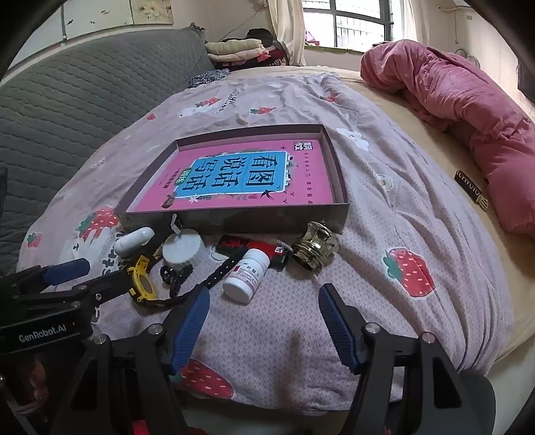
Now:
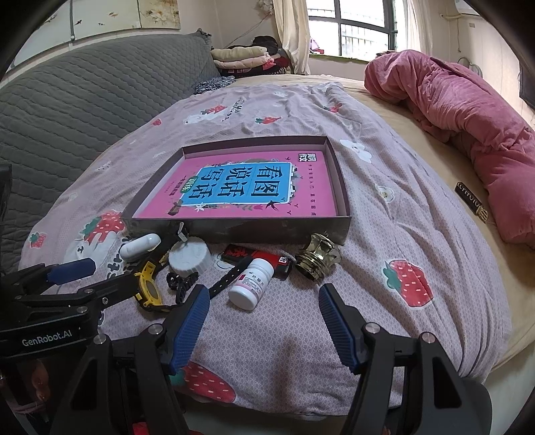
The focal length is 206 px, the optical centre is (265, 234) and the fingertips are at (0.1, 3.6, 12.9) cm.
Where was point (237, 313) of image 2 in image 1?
[232, 306]
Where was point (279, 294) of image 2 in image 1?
[276, 286]
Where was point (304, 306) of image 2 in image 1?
[302, 297]
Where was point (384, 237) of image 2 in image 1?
[383, 225]
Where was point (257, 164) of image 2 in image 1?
[252, 153]
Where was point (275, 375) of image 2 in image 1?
[273, 370]
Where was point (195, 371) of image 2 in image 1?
[192, 367]
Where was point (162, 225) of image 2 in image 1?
[156, 218]
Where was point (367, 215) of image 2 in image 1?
[366, 202]
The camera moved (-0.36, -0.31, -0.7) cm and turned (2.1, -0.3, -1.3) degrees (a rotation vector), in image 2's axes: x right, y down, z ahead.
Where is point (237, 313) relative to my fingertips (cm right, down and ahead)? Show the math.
Same point in image 1: (232, 306)
Lens distortion: small
With the camera's turn undone = (232, 306) rotated by (-2.1, 0.3, 1.3) degrees = (231, 314)
Parallax in x = 231 - 237 = -6 px, too small to triangulate
Depth ~ 18.1 cm
Right of the camera ~ -2.6 cm
Down from the camera ~ 7.4 cm
Offset = (right, down, depth) - fingertips = (-2.6, 7.4, 18.1) - (0.1, 3.6, 12.9) = (-2.7, 3.8, 5.2) cm
Between the fingers? no
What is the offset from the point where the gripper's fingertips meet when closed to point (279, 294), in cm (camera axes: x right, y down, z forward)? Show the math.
Same point in image 1: (276, 286)
Lens distortion: small
With the camera's turn undone = (276, 286) rotated by (-2.1, 0.3, 1.3) degrees = (276, 294)
Parallax in x = 276 - 279 = -3 px, too small to triangulate
Depth ~ 19.2 cm
Right of the camera ~ 1.4 cm
Down from the camera ~ 5.8 cm
Offset = (right, down, depth) - fingertips = (1.4, 5.8, 19.2) - (0.1, 3.6, 12.9) = (1.3, 2.2, 6.3) cm
Between the fingers? no
